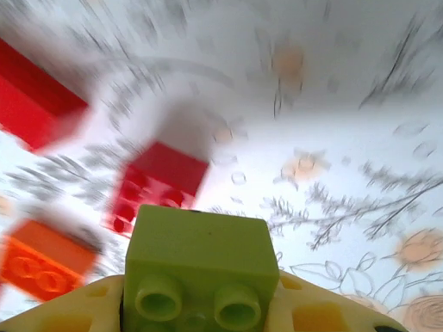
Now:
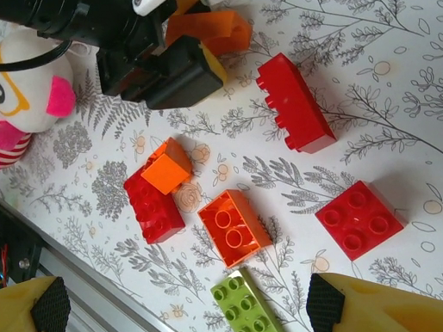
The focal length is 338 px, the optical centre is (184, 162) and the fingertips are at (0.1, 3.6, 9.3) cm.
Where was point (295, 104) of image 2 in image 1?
[2, 95]
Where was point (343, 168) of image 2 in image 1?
[116, 135]
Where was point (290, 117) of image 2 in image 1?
[3, 113]
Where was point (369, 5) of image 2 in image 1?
out of view
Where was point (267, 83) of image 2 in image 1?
out of view
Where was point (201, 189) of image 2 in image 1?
out of view
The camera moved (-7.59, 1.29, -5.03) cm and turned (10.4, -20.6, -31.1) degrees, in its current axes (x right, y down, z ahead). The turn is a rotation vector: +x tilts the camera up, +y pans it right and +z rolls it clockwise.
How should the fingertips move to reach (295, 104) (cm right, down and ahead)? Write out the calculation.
Same point in image 1: (2, 95)
Lens distortion: small
Corrected for the turn = (2, 95) rotated by (-10.4, 20.6, 31.1) degrees = (173, 115)
Parallax in x = 173 - 295 = -122 px
Pixels from centre = 173 - 184 = -11 px
Depth = (focal length * move right - pixels from centre * move ahead) / parallax = (338 * (-7.59) - (-11) * (-5.03)) / (-122) = (-2565.42 - 55.33) / (-122) = -2620.75 / (-122) = 21.5 cm
Right of the camera = (x - centre x) * depth / focal length = (295 - 184) * 21.5 / 338 = 7.1 cm
Down from the camera = (y - centre y) * depth / focal length = (104 - 162) * 21.5 / 338 = -3.7 cm
From the fingertips = (right, down, depth) - fingertips = (7.1, -3.7, 21.5) - (0.1, 3.6, 9.3) = (7.0, -7.3, 12.2) cm
If I closed now, would that point be between the fingertips? no
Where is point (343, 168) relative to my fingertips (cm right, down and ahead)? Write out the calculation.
Same point in image 1: (116, 135)
Lens distortion: small
Corrected for the turn = (116, 135) rotated by (-10.4, 20.6, 31.1) degrees = (240, 196)
Parallax in x = 240 - 343 = -103 px
Pixels from centre = 240 - 184 = 56 px
Depth = (focal length * move right - pixels from centre * move ahead) / parallax = (338 * (-7.59) - 56 * (-5.03)) / (-103) = (-2565.42 - (-281.68)) / (-103) = -2283.74 / (-103) = 22.2 cm
Right of the camera = (x - centre x) * depth / focal length = (343 - 184) * 22.2 / 338 = 10.4 cm
Down from the camera = (y - centre y) * depth / focal length = (168 - 162) * 22.2 / 338 = 0.4 cm
From the fingertips = (right, down, depth) - fingertips = (10.4, 0.4, 22.2) - (0.1, 3.6, 9.3) = (10.3, -3.2, 12.9) cm
If I closed now, would that point be between the fingertips? no
